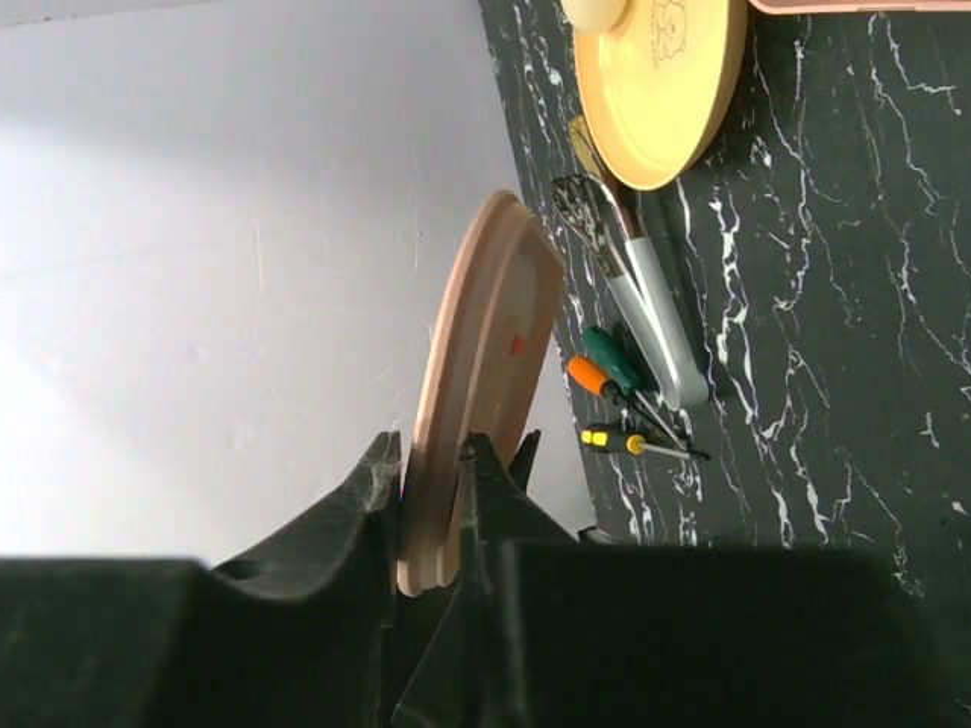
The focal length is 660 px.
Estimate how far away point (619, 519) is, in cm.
70.6
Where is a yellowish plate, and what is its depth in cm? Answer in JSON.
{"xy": [660, 64], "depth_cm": 43.5}
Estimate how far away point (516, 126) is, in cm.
76.3
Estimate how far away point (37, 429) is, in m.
0.732
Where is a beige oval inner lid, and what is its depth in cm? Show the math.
Location: (486, 326)
Endpoints: (415, 595), (527, 211)
Size in pixels = √((527 - 415)² + (595 - 211)²) = 400 px
Physical size ≈ 8.9 cm
Depth = focal length · physical size / size in pixels = 660 · 8.9 / 400 = 14.7 cm
